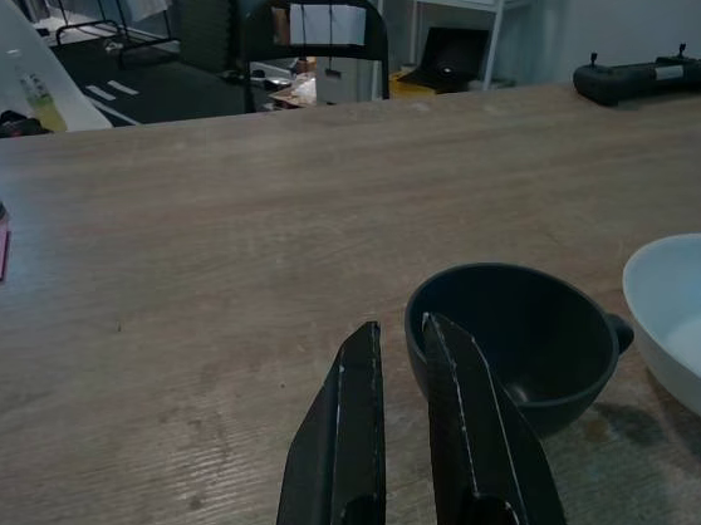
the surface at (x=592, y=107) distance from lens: 65.8 cm
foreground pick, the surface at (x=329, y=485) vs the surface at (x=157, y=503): the surface at (x=329, y=485)
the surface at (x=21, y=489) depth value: 23.4 cm
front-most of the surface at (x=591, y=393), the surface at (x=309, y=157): the surface at (x=591, y=393)
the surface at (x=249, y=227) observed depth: 42.1 cm
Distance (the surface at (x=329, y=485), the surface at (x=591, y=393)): 16.8 cm
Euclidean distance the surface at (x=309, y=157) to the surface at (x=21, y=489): 38.2 cm
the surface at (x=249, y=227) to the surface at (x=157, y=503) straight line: 23.6 cm
